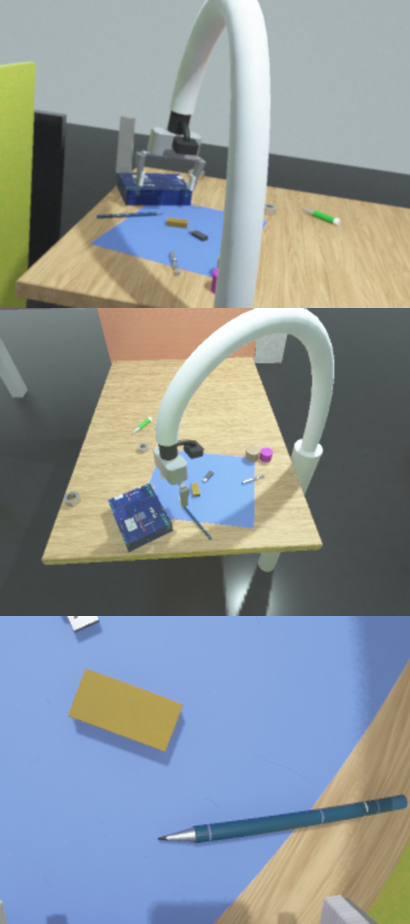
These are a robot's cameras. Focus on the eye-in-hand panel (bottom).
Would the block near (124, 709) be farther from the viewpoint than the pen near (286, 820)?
No
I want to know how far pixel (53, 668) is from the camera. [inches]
5.6 in
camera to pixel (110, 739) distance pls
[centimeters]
15.2 cm
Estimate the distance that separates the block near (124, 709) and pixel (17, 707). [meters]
0.051 m
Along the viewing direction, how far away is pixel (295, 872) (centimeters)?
18.3 cm
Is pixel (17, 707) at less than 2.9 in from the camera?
No
